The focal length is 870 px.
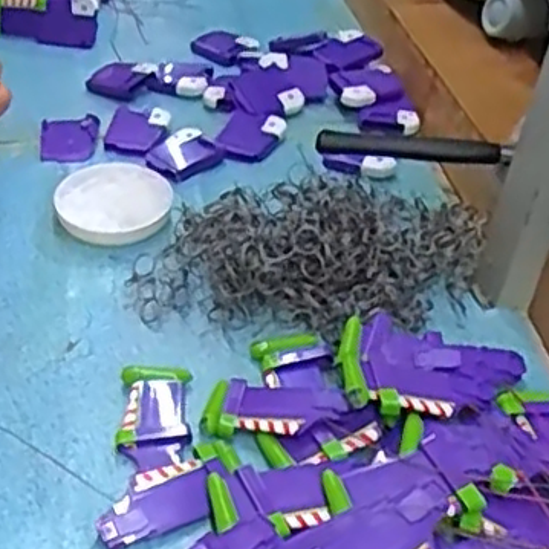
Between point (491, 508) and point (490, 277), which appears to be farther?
point (490, 277)

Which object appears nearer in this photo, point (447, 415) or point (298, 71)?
point (447, 415)

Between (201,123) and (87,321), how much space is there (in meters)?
0.271

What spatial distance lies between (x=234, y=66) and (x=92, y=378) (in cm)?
42.1

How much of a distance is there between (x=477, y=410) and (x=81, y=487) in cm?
23.6

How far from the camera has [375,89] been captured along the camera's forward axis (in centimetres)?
81.8

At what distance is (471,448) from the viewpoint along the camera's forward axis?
1.601ft

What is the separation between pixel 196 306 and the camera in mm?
606

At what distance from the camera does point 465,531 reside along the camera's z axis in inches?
18.42

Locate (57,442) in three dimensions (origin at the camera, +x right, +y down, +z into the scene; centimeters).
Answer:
(-13.0, 10.1, 50.7)

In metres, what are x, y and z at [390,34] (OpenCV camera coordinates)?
(0.112, -0.237, 0.885)

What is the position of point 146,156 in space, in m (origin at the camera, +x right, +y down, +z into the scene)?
(-0.111, -0.102, 0.743)

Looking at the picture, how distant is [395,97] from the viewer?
2.699 ft

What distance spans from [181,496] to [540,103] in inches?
12.45

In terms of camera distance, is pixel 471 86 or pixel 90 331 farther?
pixel 471 86

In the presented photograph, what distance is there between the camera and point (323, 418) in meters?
0.510

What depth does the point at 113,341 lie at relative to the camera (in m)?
0.580

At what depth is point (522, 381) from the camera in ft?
1.867

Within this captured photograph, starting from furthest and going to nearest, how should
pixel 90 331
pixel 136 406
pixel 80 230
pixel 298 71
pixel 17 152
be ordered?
pixel 298 71 → pixel 17 152 → pixel 80 230 → pixel 90 331 → pixel 136 406

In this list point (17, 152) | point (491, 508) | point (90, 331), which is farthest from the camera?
point (17, 152)

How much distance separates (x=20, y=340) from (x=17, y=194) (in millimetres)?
190

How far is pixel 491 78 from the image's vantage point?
0.791 metres

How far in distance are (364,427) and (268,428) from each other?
55 millimetres
